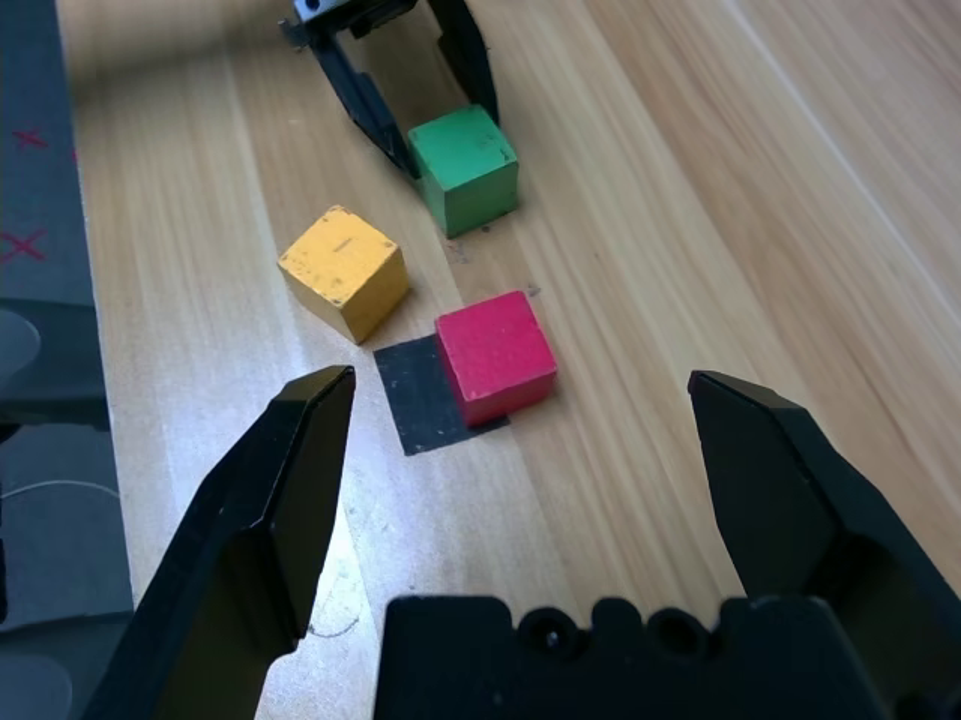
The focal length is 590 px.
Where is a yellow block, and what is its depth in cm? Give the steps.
Pixel: (346, 270)
Endpoints: (307, 231), (388, 311)
Size in the image = sqrt((388 - 307)^2 + (311 - 231)^2) = 114 px
Real size: about 5.1 cm
Distance = focal length * real size / size in the image = 590 * 5.1 / 114 = 26.4 cm
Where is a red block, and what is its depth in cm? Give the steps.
Pixel: (499, 360)
Endpoints: (477, 305), (516, 409)
Size in the image = sqrt((516 - 477)^2 + (409 - 305)^2) = 111 px
Real size: about 4.8 cm
Distance = focal length * real size / size in the image = 590 * 4.8 / 111 = 25.5 cm
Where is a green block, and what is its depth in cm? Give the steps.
Pixel: (466, 158)
Endpoints: (444, 117), (488, 220)
Size in the image = sqrt((488 - 444)^2 + (220 - 117)^2) = 112 px
Real size: about 5.4 cm
Distance = focal length * real size / size in the image = 590 * 5.4 / 112 = 28.4 cm
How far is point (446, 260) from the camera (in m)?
0.299
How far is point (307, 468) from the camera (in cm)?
9.6
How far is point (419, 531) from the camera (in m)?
0.249
